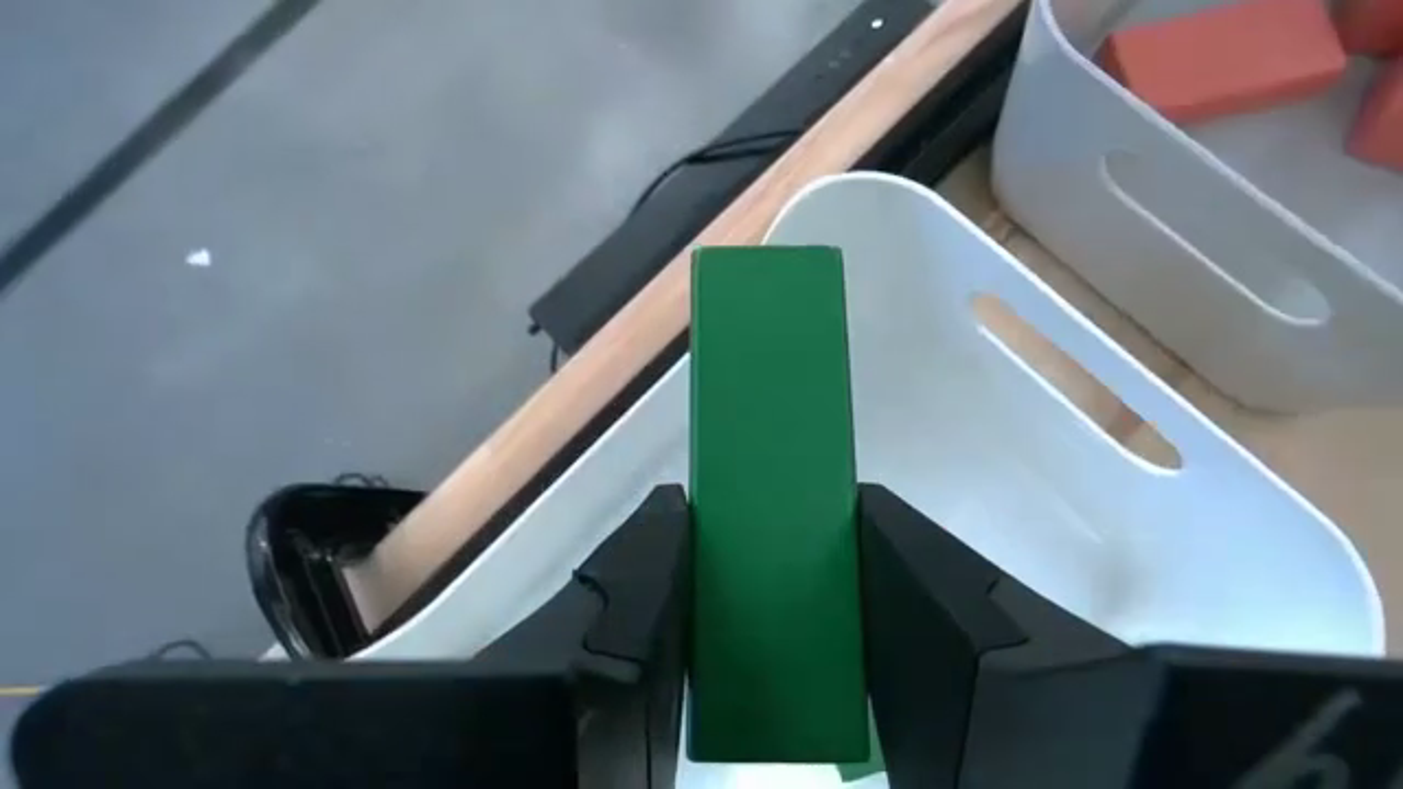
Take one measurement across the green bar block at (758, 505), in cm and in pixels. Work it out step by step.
Physical size ≈ 2.3 cm
Edge pixels: (691, 505), (856, 505)
Size in pixels = 856 - 691 = 165 px
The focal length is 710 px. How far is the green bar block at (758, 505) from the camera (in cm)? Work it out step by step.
Distance from the camera = focal length * physical size / size in pixels = 710 * 2.3 / 165 = 9.9 cm
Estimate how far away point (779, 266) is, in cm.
10.9
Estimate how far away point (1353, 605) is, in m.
0.124
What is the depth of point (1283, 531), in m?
0.133
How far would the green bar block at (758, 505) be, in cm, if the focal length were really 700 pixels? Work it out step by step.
Distance from the camera = focal length * physical size / size in pixels = 700 * 2.3 / 165 = 9.8 cm
